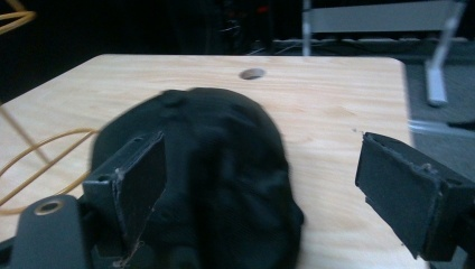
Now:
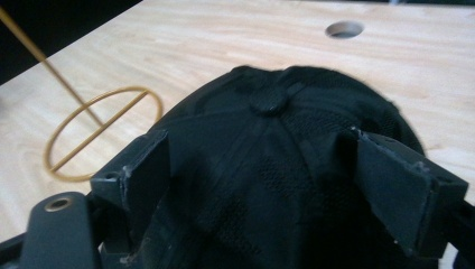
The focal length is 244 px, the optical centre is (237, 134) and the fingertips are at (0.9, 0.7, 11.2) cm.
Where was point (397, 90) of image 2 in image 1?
[283, 108]
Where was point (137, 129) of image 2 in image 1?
[84, 161]
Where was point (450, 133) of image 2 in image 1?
[317, 131]
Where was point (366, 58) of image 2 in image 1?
[266, 91]
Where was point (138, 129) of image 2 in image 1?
[85, 161]
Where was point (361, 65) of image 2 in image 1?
[263, 96]
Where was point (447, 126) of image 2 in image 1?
[315, 127]
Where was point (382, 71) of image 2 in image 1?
[276, 98]
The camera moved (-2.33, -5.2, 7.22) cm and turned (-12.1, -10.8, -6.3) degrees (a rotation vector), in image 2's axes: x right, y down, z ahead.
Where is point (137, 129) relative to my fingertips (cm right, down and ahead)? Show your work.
Same point in image 1: (84, 161)
Lens distortion: small
Corrected for the turn = (84, 161) rotated by (12.1, 10.8, 6.3) degrees = (142, 96)
Parallax in y = 96 − 129 = -33 px
Pixels from centre = 96 − 134 = -38 px
Depth = (focal length × move down − pixels from centre × move ahead) / parallax = (244 × (-5.2) − (-38) × 7.22) / (-33) = (-1268.8 − (-274.36)) / (-33) = -994.44 / (-33) = 30.1 cm
Right of the camera = (x − centre x) × depth / focal length = (137 − 237) × 30.1 / 244 = -12.3 cm
Down from the camera = (y − centre y) × depth / focal length = (129 − 134) × 30.1 / 244 = -0.6 cm
Offset = (right, down, depth) − fingertips = (-12.3, -0.6, 30.1) − (0.9, 0.7, 11.2) = (-13.2, -1.3, 18.9) cm
Between the fingers? no
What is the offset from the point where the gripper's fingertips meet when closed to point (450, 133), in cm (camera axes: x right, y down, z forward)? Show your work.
Same point in image 1: (317, 131)
Lens distortion: small
Corrected for the turn = (317, 131) rotated by (12.1, 10.8, 6.3) degrees = (377, 89)
Parallax in x = 377 − 450 = -73 px
Pixels from centre = 377 − 237 = 140 px
Depth = (focal length × move right − pixels from centre × move ahead) / parallax = (244 × (-2.33) − 140 × 7.22) / (-73) = (-568.52 − 1010.8) / (-73) = -1579.32 / (-73) = 21.6 cm
Right of the camera ≈ 19.1 cm
Down from the camera ≈ 0.0 cm
Offset = (right, down, depth) − fingertips = (19.1, 0.0, 21.6) − (0.9, 0.7, 11.2) = (18.2, -0.7, 10.4) cm
Between the fingers? no
